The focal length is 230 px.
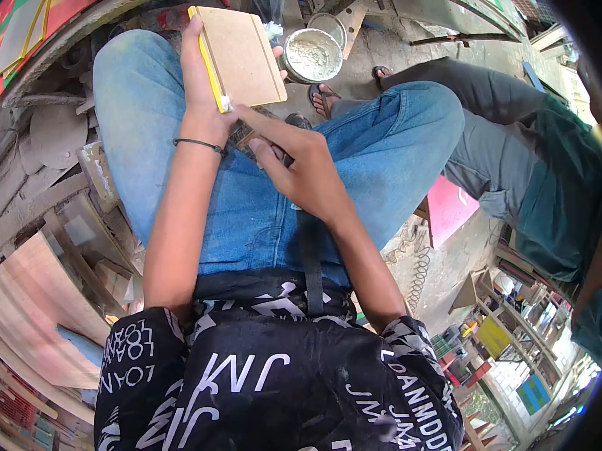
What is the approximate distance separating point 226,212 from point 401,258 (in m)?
1.322

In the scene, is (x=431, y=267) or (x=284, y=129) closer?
(x=284, y=129)

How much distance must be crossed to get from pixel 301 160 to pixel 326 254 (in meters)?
0.152

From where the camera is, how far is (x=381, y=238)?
1.091 ft

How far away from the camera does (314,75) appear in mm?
454

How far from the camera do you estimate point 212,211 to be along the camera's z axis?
272 mm

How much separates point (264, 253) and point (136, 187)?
0.189 meters

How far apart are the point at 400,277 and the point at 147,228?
5.058ft

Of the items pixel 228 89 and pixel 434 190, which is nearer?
pixel 228 89

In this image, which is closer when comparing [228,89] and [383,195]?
[228,89]

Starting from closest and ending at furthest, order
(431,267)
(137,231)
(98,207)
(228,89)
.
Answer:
1. (228,89)
2. (137,231)
3. (98,207)
4. (431,267)

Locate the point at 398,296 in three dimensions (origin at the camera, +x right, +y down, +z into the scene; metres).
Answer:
(0.150, 0.106, 0.320)

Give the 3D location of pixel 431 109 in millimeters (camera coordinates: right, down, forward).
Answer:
(185, -159, 254)

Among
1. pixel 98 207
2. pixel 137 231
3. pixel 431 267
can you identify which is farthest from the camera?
pixel 431 267

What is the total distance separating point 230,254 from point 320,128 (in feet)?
1.054

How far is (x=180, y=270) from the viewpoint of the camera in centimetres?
23.3

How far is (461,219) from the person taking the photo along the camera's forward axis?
0.633m

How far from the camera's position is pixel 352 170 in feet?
0.992

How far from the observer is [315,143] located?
0.201 meters

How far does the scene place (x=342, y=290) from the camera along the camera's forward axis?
1.136 ft

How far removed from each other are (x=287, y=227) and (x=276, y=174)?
100 millimetres

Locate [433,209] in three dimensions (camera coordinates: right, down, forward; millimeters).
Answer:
(368, -45, 565)

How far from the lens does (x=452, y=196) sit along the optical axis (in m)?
0.570
